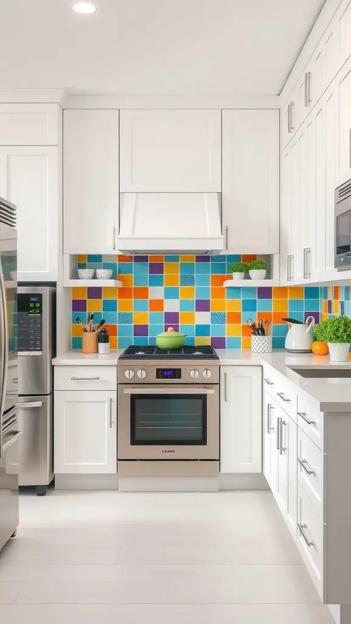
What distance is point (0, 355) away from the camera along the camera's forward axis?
2.71 metres

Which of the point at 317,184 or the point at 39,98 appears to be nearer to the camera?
the point at 317,184

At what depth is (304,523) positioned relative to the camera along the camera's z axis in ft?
8.05

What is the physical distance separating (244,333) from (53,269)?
59.0 inches

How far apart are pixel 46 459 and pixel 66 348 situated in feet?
2.63

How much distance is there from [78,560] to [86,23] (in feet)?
8.77

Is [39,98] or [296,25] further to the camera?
[39,98]

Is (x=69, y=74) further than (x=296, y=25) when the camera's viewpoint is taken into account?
Yes

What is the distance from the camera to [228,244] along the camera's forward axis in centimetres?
410

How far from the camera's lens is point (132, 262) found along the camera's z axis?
4438 mm

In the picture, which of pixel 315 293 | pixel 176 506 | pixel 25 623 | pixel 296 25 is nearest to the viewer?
pixel 25 623

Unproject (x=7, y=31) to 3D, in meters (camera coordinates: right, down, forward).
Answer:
(-0.88, -1.46, 3.06)

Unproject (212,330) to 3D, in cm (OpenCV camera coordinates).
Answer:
(28, 14, 445)

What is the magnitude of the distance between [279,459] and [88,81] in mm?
2632

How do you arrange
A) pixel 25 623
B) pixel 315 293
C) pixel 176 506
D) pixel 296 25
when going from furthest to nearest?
1. pixel 315 293
2. pixel 176 506
3. pixel 296 25
4. pixel 25 623

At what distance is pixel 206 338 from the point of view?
175 inches

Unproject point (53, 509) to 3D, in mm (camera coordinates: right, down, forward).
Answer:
(-737, 1196, 3557)

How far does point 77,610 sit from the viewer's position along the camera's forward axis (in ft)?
7.89

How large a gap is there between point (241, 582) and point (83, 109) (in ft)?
10.3

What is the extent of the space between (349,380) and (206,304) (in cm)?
191

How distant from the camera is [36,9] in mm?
2828

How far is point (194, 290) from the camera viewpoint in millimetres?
4445

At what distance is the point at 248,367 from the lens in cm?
385
